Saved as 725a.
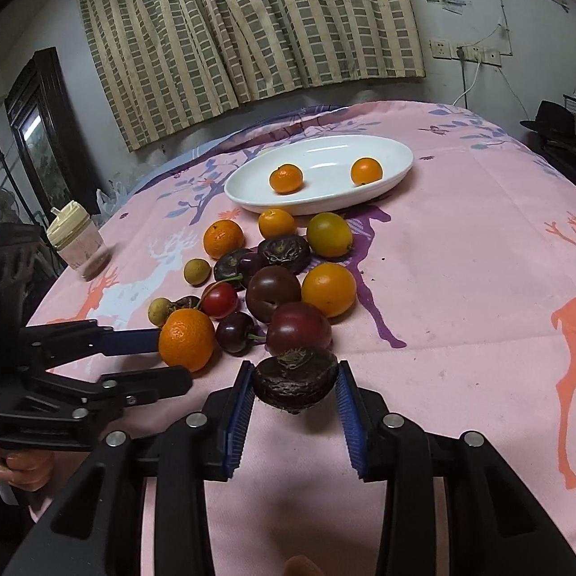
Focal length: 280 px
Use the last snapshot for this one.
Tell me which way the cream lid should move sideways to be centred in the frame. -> Right.
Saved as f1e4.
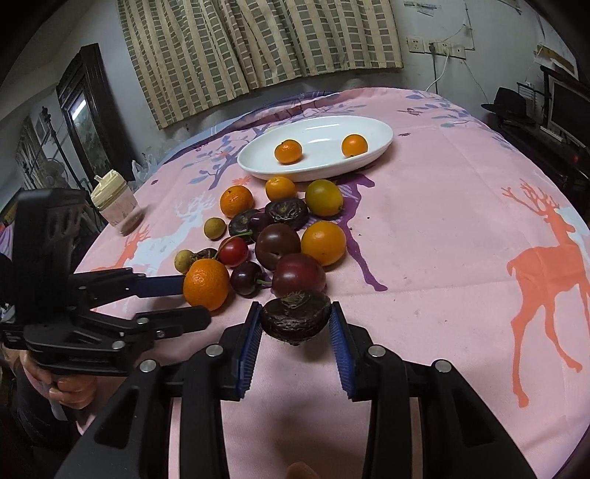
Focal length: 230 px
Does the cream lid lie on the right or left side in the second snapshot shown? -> Left.
